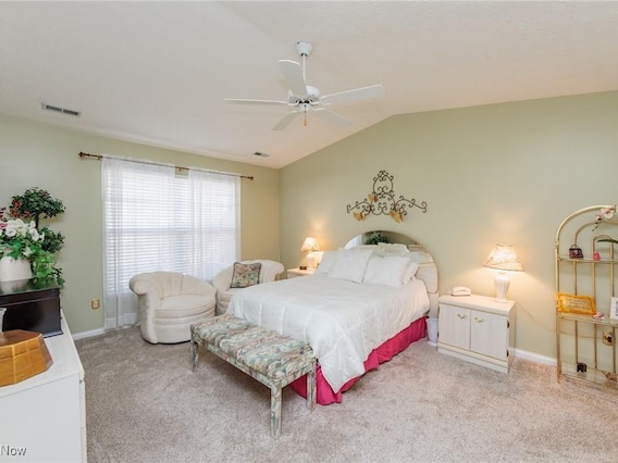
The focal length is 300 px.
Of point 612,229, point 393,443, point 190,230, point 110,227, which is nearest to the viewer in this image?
point 393,443

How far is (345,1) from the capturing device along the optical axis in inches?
69.5

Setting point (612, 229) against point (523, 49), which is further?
point (612, 229)

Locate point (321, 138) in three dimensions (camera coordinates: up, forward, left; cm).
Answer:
(142, 452, -20)

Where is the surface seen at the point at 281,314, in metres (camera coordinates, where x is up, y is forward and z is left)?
(-0.74, 2.65, 0.24)

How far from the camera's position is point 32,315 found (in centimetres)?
171

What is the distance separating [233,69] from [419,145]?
2444 millimetres

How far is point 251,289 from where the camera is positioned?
124 inches

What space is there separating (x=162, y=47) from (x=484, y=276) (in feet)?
12.4

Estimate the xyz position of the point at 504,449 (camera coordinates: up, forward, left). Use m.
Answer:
(-1.39, 1.87, -1.24)

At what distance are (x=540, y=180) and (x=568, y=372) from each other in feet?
6.12

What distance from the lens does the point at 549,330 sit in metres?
2.98

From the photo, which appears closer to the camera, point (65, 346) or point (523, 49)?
point (65, 346)

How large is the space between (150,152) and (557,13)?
4.33 m

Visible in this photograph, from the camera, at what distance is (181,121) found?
3.44 m

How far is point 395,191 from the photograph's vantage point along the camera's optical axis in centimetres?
407

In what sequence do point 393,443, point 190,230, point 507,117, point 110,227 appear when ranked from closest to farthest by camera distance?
point 393,443 < point 507,117 < point 110,227 < point 190,230

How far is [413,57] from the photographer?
2.35 m

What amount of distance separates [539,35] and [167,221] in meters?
4.37

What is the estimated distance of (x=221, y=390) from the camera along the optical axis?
252cm

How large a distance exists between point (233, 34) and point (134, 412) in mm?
2870

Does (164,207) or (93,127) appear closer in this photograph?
(93,127)

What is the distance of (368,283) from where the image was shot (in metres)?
3.56
